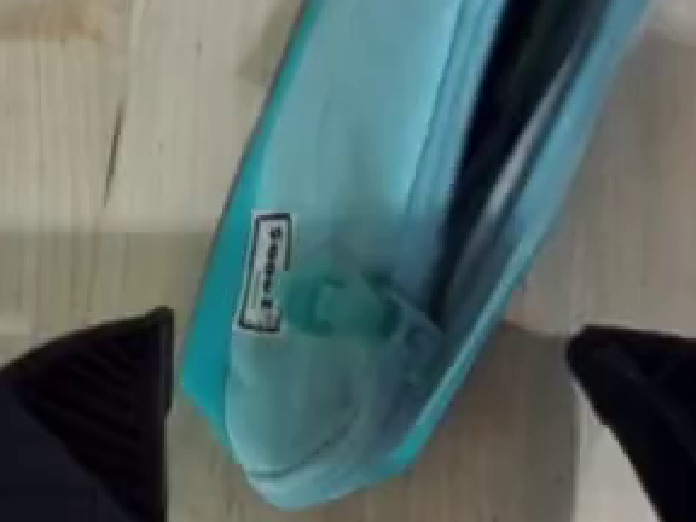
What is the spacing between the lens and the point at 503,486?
288mm

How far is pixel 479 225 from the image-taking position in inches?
7.82

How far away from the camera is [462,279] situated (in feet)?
0.651

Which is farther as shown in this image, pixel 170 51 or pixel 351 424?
pixel 170 51

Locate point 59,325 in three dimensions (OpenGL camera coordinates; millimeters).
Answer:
(-89, -20, -262)

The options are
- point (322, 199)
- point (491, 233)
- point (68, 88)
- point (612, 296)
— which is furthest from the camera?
point (612, 296)

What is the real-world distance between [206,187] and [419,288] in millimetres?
103

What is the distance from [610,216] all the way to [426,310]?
13.0 cm

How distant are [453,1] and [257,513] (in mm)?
158

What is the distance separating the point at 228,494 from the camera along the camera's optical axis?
26.8 cm

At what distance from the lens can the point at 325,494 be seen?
228 millimetres

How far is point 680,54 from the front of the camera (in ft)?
1.050

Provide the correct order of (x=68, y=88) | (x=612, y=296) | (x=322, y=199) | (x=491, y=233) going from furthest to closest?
(x=612, y=296) → (x=68, y=88) → (x=322, y=199) → (x=491, y=233)

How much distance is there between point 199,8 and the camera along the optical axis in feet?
0.933

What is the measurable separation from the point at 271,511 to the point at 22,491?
0.551ft

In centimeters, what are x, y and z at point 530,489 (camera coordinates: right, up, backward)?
(5.6, -7.2, -29.0)

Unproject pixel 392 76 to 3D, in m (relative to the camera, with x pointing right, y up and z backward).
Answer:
(0.010, 0.043, -0.212)

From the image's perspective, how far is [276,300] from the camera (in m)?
0.231

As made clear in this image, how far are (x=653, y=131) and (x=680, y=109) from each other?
0.039ft

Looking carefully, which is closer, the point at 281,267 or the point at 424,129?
the point at 424,129

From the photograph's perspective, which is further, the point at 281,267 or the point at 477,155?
the point at 281,267

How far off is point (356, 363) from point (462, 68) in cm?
6.9

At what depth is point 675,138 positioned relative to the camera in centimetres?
31.6
